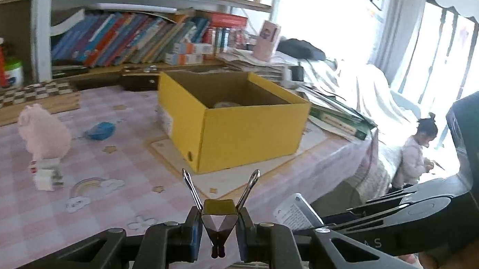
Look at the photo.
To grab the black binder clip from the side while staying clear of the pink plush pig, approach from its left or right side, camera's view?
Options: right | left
right
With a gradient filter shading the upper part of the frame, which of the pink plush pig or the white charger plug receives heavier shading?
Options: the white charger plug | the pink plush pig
the pink plush pig
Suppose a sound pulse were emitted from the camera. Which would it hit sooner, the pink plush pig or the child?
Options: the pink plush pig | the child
the pink plush pig
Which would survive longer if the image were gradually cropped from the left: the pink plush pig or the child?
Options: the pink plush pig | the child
the child
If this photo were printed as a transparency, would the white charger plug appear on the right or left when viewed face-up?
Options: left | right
left
